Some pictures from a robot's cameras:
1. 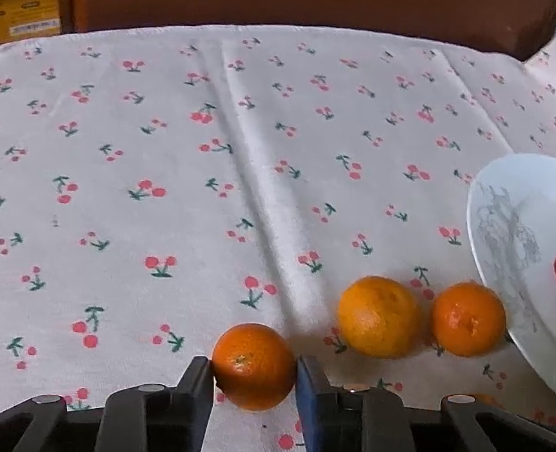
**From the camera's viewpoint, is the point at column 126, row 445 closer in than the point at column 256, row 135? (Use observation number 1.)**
Yep.

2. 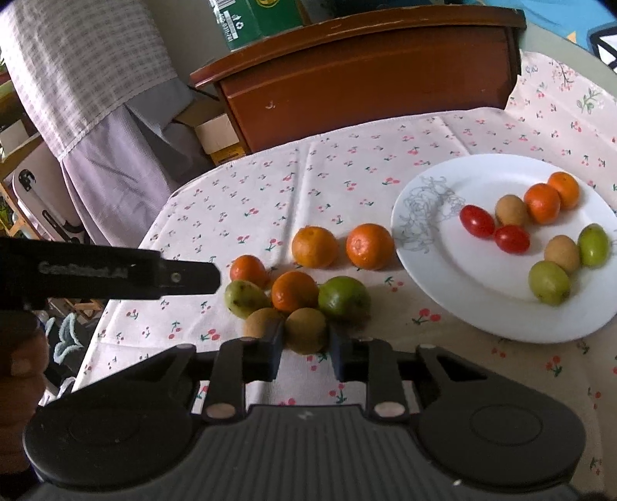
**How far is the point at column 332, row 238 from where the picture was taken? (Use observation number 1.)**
Approximately 9.2 inches.

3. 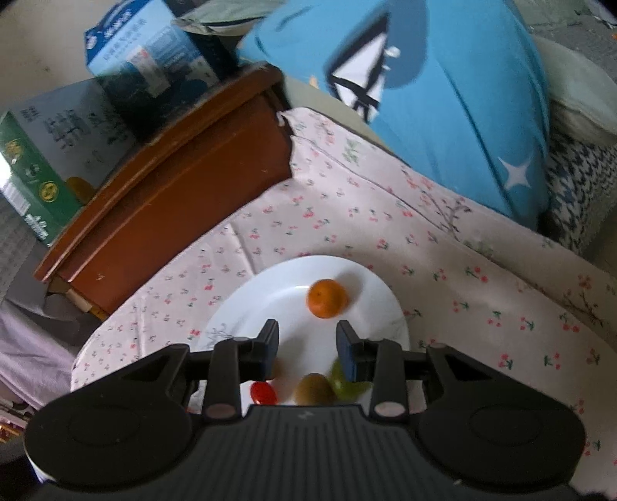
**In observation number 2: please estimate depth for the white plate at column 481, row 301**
Approximately 5.7 inches.

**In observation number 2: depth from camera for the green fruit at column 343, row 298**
Approximately 6.5 inches.

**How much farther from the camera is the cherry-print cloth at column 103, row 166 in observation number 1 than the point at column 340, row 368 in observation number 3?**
2.0 inches.

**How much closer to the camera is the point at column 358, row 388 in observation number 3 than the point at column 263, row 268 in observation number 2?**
1.7 inches.

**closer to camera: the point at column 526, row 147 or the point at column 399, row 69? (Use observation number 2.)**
The point at column 526, row 147.

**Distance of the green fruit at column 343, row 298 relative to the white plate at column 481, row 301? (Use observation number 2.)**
Approximately 3.3 inches.

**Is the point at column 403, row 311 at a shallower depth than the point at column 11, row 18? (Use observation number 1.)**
Yep.

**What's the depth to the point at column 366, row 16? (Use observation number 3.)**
Approximately 4.4 inches.

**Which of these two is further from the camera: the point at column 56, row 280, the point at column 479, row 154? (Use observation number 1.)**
The point at column 479, row 154.

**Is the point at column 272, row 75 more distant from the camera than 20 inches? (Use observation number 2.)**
Nope.

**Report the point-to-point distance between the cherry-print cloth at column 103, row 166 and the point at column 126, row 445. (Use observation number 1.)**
Approximately 7.4 inches.

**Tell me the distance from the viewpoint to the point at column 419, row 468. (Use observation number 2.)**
Approximately 1.5 inches.

